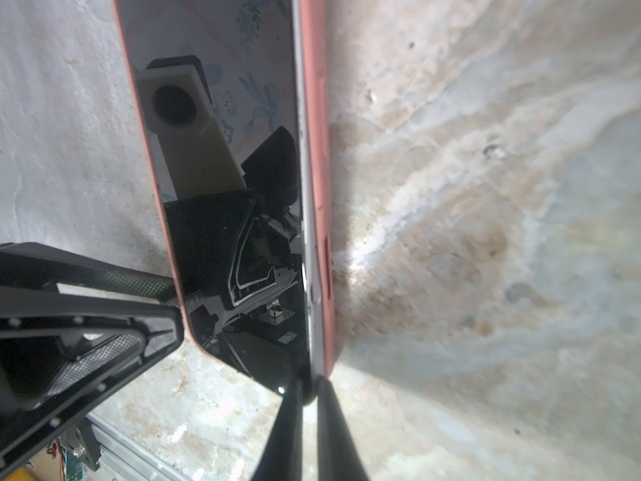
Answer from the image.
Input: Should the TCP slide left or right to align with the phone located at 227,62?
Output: Looks like left.
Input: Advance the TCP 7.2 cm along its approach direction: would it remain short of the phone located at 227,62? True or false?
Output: False.
